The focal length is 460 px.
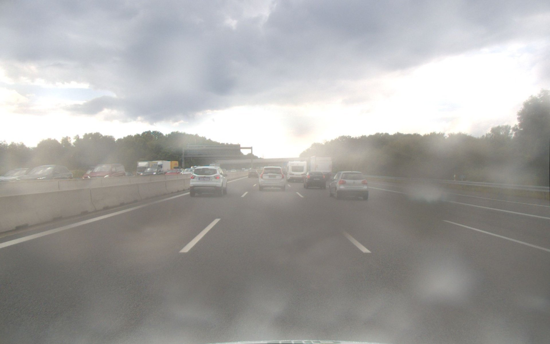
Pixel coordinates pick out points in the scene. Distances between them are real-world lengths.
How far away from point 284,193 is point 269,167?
2.05 metres

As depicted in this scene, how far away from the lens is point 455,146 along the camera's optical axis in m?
69.2

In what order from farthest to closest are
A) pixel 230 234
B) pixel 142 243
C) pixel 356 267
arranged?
pixel 230 234 → pixel 142 243 → pixel 356 267

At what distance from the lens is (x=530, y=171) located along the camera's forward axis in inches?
2101

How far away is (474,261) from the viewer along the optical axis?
7.91m

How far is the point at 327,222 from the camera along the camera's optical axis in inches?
533

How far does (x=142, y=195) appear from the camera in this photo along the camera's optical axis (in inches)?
906

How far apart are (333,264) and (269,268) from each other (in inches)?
44.0

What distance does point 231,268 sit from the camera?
284 inches

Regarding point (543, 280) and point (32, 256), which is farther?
point (32, 256)

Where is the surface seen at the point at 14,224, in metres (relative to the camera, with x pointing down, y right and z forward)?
(1.31, -6.56, 11.43)

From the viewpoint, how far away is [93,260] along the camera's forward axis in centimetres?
772

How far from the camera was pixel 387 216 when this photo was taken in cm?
1563

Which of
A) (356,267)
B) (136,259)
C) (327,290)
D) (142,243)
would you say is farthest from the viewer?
(142,243)

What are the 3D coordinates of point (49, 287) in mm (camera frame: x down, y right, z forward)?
(1452, -2956, 5952)

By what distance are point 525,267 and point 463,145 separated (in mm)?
63617

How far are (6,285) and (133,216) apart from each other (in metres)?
8.94

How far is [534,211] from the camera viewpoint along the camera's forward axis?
1772 centimetres

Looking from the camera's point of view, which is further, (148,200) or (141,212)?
(148,200)

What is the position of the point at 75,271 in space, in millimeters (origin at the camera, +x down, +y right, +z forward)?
(1473, -3099, 7029)

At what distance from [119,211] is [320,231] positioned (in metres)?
8.28

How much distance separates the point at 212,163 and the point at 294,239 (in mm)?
14471

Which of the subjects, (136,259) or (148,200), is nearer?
(136,259)
